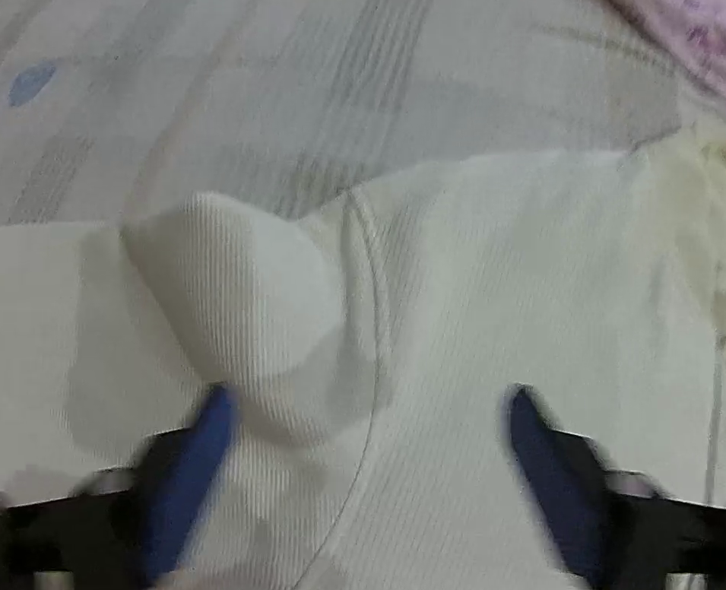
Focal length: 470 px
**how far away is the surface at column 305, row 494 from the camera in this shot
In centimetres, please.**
Roughly 21.8 centimetres

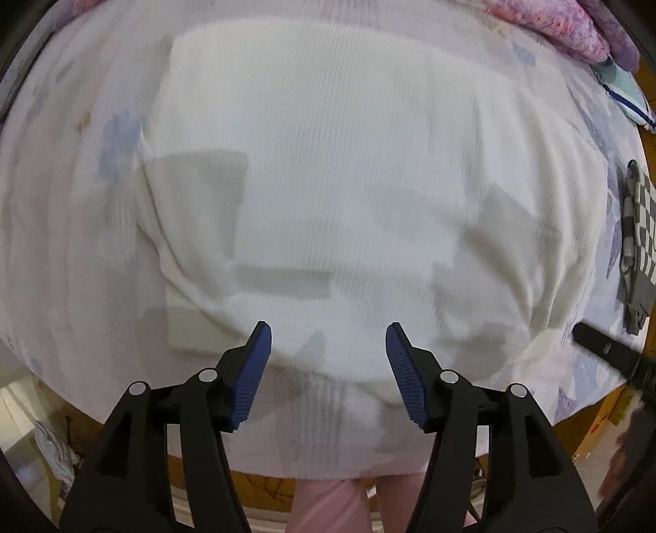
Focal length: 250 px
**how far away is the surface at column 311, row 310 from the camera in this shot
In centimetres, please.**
Roughly 20.4 centimetres

